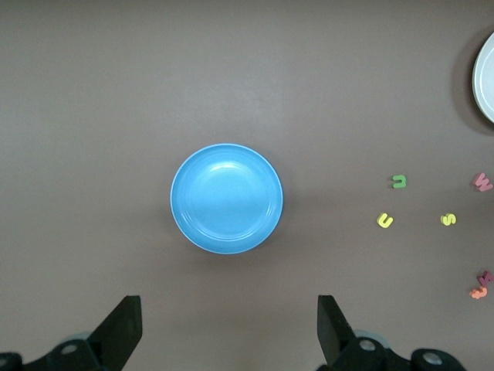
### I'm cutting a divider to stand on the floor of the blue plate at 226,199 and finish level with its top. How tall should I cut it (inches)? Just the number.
0.8

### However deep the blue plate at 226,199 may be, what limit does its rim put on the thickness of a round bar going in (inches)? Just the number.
7.3

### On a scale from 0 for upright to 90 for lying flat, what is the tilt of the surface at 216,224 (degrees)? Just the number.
86

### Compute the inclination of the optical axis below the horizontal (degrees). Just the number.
83

